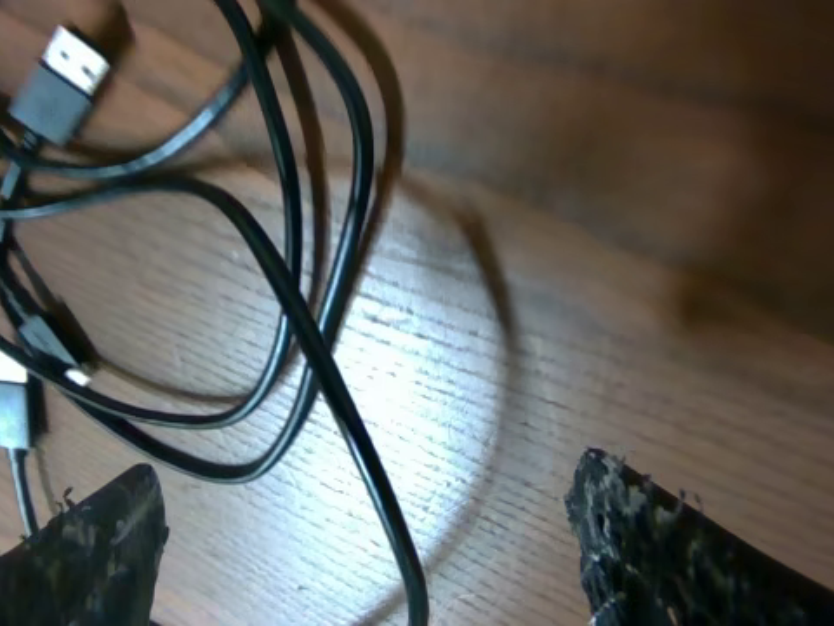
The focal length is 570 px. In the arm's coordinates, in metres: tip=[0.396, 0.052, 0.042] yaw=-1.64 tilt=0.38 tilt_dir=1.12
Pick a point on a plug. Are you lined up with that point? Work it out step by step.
Plug: at (51, 105)
Where the gripper would land: (427, 392)
Gap right in the picture: about -0.102 m
Gap up in the picture: about 0.070 m
Picture right, in the arm's axes = (cos(yaw), sin(yaw)) = (cos(-1.64), sin(-1.64)) = (-0.069, -0.998)
Picture up, in the arm's axes = (-sin(yaw), cos(yaw)) = (0.998, -0.069)
Move = gap right * picture right + gap up * picture up = -0.102 * (-0.069, -0.998) + 0.070 * (0.998, -0.069) = (0.077, 0.097) m
New position = tip + move = (0.396, 0.052) + (0.077, 0.097) = (0.473, 0.149) m
Length of the move = sqrt(0.077^2 + 0.097^2) = 0.124 m
Lined up (within 0.02 m)? 0.124 >= 0.02, so no
